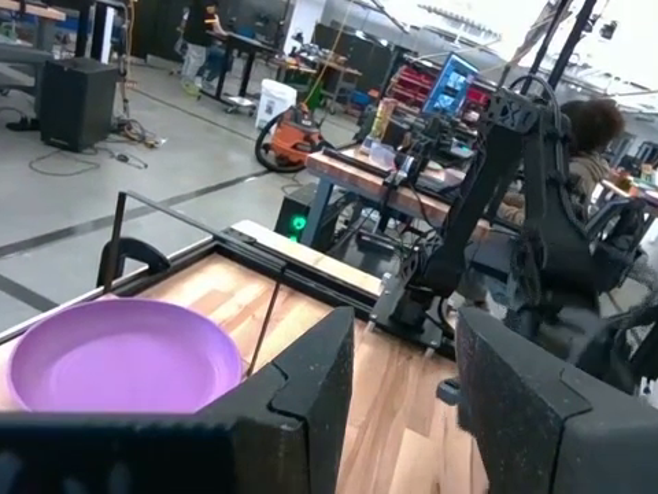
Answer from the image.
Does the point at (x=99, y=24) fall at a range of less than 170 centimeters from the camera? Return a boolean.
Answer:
False
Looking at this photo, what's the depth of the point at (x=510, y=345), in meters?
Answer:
The depth is 0.079 meters.
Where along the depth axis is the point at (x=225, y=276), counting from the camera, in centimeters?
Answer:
Its depth is about 76.4 centimeters.
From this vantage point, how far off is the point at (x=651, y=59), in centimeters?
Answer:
Somewhere near 401.3 centimeters.
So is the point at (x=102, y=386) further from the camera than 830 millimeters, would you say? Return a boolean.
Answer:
False
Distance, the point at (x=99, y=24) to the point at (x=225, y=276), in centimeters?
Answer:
approx 399.1 centimeters
